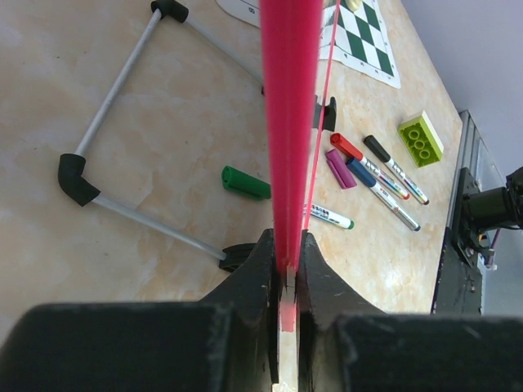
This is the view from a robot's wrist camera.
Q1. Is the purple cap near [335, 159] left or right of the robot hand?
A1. right

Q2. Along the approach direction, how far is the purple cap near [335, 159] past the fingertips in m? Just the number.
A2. 0.16

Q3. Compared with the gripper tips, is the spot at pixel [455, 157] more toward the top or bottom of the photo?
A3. top

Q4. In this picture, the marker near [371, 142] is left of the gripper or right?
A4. right

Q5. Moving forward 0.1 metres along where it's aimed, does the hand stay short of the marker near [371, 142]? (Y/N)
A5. Y

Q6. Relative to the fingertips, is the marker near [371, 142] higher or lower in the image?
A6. higher

